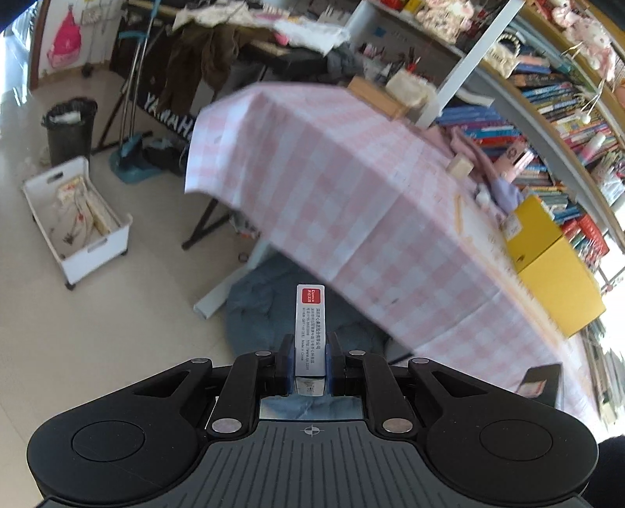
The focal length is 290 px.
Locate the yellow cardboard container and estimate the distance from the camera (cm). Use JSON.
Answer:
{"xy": [547, 270], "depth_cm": 40.3}

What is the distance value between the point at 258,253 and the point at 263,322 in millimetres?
267

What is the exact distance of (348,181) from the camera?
0.384 meters

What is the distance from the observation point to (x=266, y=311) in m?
0.939

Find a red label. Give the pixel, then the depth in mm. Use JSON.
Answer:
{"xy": [311, 296], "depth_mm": 148}

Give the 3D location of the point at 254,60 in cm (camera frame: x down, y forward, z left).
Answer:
(-55.3, 61.5, 15.7)

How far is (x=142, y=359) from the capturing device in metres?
0.720

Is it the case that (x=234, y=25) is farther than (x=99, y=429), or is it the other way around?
(x=234, y=25)

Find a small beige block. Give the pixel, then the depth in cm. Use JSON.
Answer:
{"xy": [460, 167], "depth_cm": 57.5}

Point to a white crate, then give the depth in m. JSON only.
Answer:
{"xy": [74, 223], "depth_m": 0.758}

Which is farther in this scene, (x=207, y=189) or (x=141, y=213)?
(x=141, y=213)

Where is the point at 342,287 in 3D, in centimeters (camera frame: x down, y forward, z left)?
(3.0, 49.0, -4.8)

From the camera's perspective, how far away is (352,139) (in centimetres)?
39.4

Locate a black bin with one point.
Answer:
[70,129]

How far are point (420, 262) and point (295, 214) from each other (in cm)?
20.5

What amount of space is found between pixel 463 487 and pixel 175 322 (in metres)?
0.938

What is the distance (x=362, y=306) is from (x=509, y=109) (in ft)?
3.203

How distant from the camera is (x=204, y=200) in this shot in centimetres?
121.2

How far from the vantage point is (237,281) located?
3.311 ft

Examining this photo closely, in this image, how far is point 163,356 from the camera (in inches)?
29.84

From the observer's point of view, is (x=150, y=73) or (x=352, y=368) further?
(x=150, y=73)

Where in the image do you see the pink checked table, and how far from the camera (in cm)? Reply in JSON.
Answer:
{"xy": [352, 188], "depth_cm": 38.6}

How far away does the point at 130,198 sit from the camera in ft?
3.333
